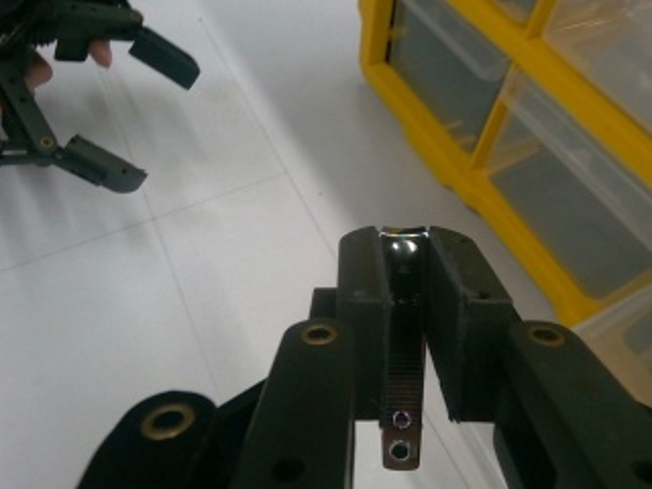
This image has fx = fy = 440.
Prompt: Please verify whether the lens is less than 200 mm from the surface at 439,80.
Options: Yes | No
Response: No

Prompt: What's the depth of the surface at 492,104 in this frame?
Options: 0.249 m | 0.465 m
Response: 0.249 m

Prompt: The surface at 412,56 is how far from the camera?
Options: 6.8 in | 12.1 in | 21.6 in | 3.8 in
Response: 12.1 in

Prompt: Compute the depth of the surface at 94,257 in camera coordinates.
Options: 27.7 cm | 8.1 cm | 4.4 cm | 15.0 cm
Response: 27.7 cm

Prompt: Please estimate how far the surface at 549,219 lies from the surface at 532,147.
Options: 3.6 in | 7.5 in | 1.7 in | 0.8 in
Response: 1.7 in

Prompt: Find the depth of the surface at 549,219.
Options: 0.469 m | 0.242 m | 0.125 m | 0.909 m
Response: 0.242 m

